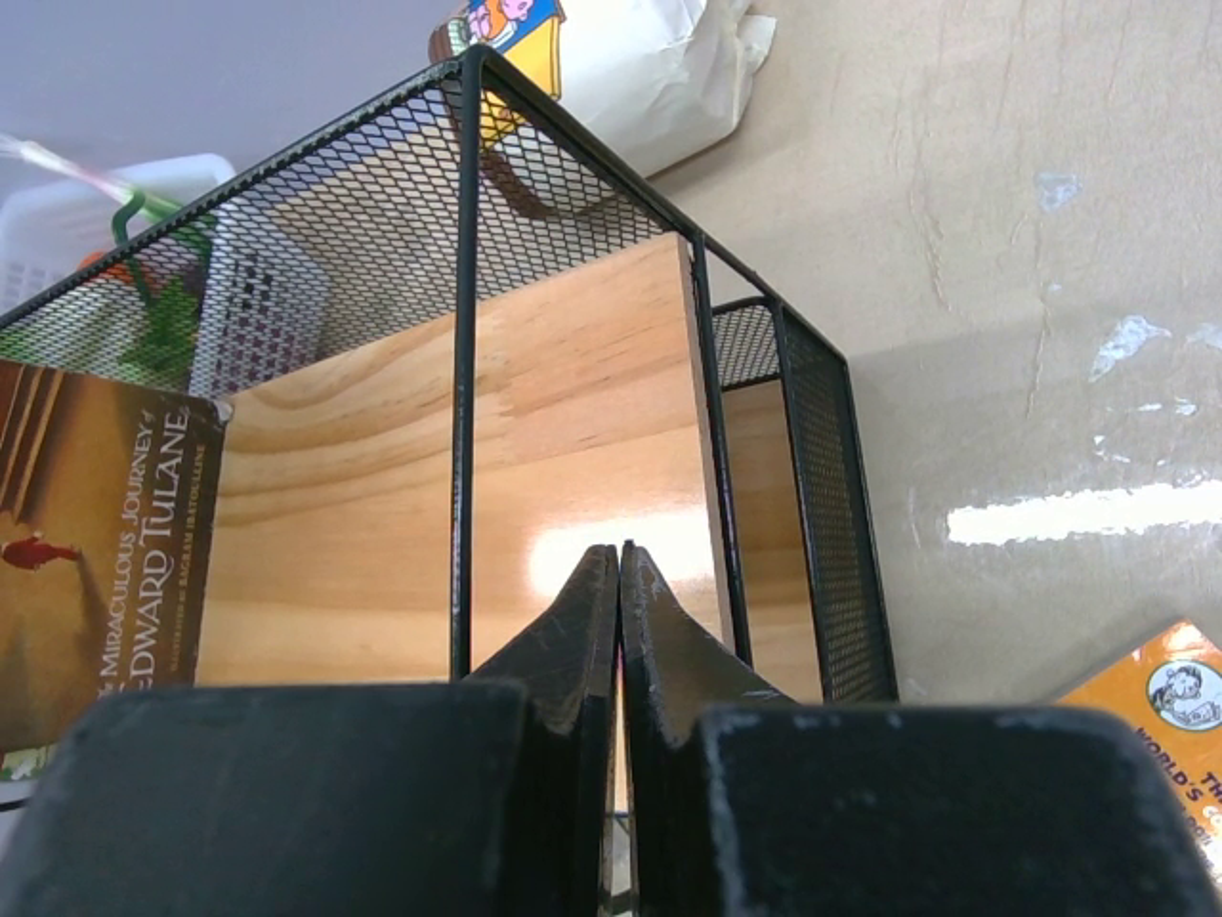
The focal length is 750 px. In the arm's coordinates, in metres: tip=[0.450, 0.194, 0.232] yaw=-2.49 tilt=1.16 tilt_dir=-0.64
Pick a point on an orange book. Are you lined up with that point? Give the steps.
Orange book: pixel (1165, 688)
Going straight down, the gripper lands at: (720, 572)
Error right in the picture ≈ 0.097 m
Error up in the picture ≈ -0.035 m
Picture right, in the arm's axes = (cos(yaw), sin(yaw)) = (cos(-2.49), sin(-2.49)) = (-0.795, -0.606)
Picture up, in the arm's axes = (-sin(yaw), cos(yaw)) = (0.606, -0.795)
Move = error right × picture right + error up × picture up = 0.097 × (-0.795, -0.606) + (-0.035) × (0.606, -0.795) = (-0.098, -0.031) m
Target = tip + move = (0.450, 0.194) + (-0.098, -0.031) = (0.352, 0.163) m
Distance to move = √((-0.098)² + (-0.031)²) = 0.103 m
Lined up (within 0.02 m)? 0.103 ≥ 0.02, so no
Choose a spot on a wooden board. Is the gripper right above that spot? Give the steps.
Wooden board: pixel (329, 572)
Going straight down, the gripper lands at: (720, 572)
Error right in the picture ≈ -0.146 m
Error up in the picture ≈ 0.005 m
Picture right, in the arm's axes = (cos(yaw), sin(yaw)) = (cos(-2.49), sin(-2.49)) = (-0.795, -0.606)
Picture up, in the arm's axes = (-sin(yaw), cos(yaw)) = (0.606, -0.795)
Move = error right × picture right + error up × picture up = -0.146 × (-0.795, -0.606) + 0.005 × (0.606, -0.795) = (0.119, 0.085) m
Target = tip + move = (0.450, 0.194) + (0.119, 0.085) = (0.569, 0.279) m
Distance to move = √(0.119² + 0.085²) = 0.146 m
Lined up (within 0.02 m)? 0.146 ≥ 0.02, so no
